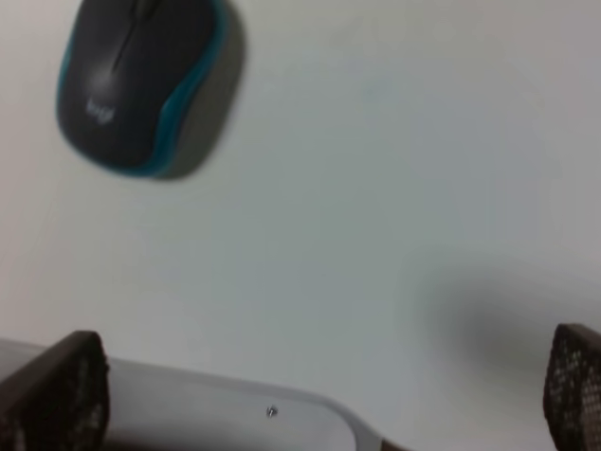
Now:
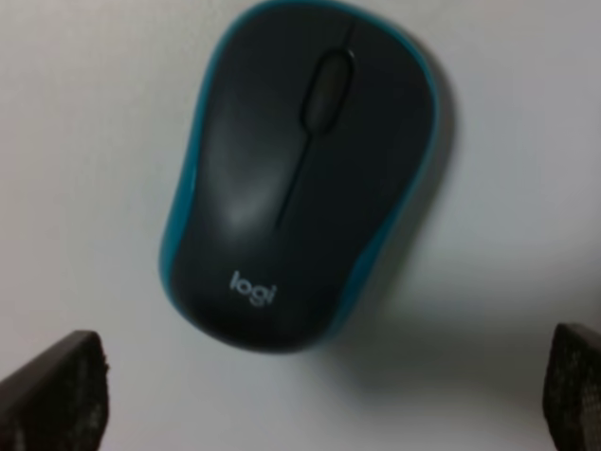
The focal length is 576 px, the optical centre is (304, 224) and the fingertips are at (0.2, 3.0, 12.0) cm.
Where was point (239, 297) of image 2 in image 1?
[92, 116]
